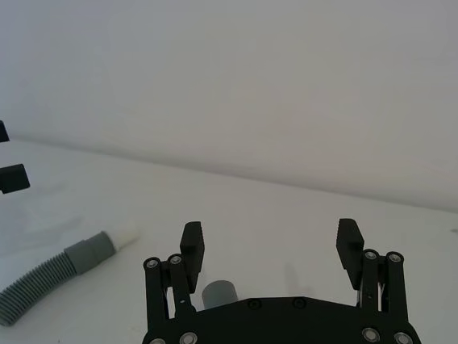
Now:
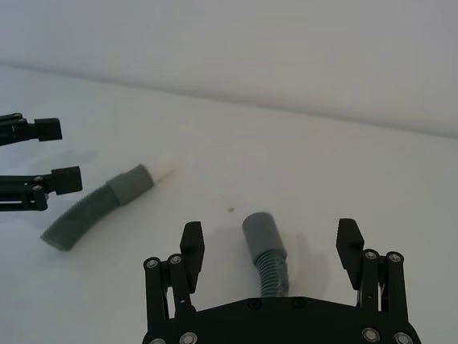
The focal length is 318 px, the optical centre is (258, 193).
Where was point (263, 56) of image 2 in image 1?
[232, 129]
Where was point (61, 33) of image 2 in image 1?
[42, 105]
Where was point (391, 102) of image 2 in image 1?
[352, 172]
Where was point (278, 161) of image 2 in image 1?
[244, 228]
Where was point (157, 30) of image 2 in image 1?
[134, 104]
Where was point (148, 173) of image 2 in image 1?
[111, 240]
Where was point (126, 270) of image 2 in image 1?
out of view
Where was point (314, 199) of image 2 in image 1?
[278, 266]
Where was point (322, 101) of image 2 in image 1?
[289, 170]
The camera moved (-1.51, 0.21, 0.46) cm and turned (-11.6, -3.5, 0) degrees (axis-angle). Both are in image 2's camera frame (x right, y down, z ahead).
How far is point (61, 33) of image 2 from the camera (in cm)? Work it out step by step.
Same point in image 1: (42, 105)
Lens distortion: small
Corrected for the turn = (42, 105) rotated by (11.6, 3.5, 0) degrees = (54, 36)
Disparity in x = 54 − 61 = -7 px, too small to triangulate
Estimated depth ≈ 44.7 cm
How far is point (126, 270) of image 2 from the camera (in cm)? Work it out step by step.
Same point in image 1: out of view, so can't triangulate
Estimated depth ≈ 24.9 cm
